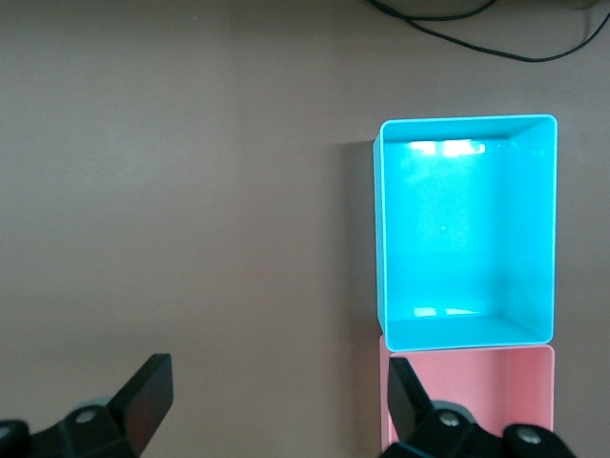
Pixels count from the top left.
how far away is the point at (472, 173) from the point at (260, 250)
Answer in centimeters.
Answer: about 36.7 centimeters
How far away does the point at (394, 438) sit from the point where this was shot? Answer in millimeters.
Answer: about 594 millimeters
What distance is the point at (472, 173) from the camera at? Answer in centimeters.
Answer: about 59.8 centimeters
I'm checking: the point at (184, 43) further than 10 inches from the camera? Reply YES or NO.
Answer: YES
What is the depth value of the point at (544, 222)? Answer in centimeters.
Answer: about 52.2 centimeters
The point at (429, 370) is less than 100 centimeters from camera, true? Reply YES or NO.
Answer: YES
